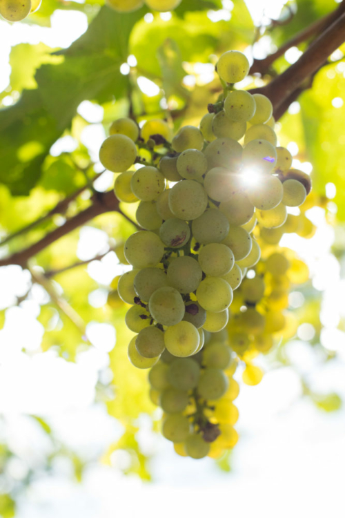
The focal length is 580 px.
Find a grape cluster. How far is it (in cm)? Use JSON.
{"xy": [207, 255], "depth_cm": 22.3}
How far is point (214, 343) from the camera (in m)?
0.292
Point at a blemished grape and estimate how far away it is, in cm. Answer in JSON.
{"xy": [166, 306], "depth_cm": 20.8}
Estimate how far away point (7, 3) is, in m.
0.211
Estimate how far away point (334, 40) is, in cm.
26.1
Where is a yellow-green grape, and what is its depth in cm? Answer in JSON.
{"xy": [143, 249], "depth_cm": 22.7}
